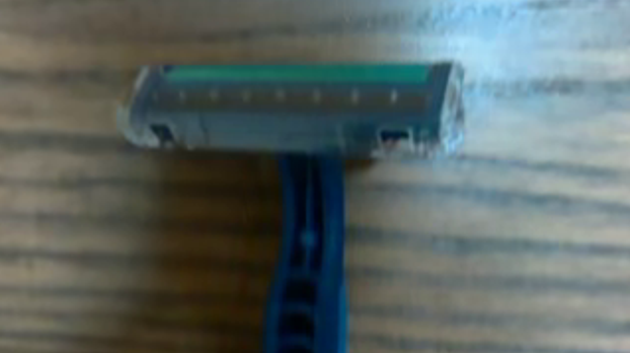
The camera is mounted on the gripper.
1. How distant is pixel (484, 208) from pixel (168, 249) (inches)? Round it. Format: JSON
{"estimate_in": 2}
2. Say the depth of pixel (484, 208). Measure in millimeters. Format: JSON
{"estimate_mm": 96}
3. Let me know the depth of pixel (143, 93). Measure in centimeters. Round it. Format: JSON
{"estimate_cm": 9}
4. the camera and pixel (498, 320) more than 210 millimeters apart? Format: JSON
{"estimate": false}
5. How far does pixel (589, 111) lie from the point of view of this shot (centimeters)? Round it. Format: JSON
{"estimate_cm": 9}
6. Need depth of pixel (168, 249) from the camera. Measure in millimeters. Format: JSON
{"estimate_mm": 97}
